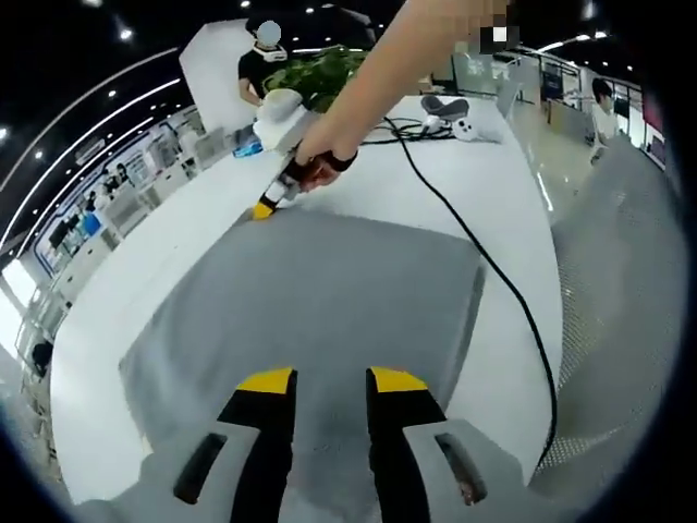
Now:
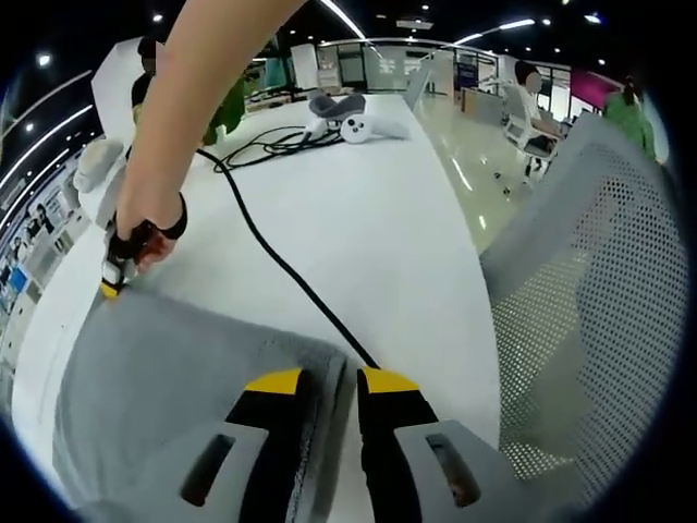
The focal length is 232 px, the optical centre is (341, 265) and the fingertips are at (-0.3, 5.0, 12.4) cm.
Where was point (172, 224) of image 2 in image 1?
[348, 158]
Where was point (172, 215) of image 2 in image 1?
[351, 151]
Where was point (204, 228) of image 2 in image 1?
[352, 181]
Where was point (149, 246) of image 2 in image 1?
[316, 174]
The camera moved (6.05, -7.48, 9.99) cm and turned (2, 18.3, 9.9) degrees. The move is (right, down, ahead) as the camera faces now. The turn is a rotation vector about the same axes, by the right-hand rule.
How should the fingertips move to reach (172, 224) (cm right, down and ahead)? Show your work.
In image 1: (348, 158)
Lens distortion: too large to triangulate
Depth ≈ 16.4 cm
Right of the camera ≈ -15.1 cm
Down from the camera ≈ -3.6 cm
From the fingertips = (right, down, depth) - fingertips = (-15.1, -3.6, 16.4) - (-0.3, 5.0, 12.4) = (-14.8, -8.6, 4.0) cm
Would closing now pinch that exact spot? no
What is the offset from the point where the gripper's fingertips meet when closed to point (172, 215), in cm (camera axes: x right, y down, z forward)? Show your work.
In image 1: (351, 151)
Lens distortion: too large to triangulate
Depth ≈ 15.2 cm
Right of the camera ≈ -14.1 cm
Down from the camera ≈ -4.2 cm
From the fingertips = (right, down, depth) - fingertips = (-14.1, -4.2, 15.2) - (-0.3, 5.0, 12.4) = (-13.8, -9.2, 2.8) cm
Would closing now pinch that exact spot? no
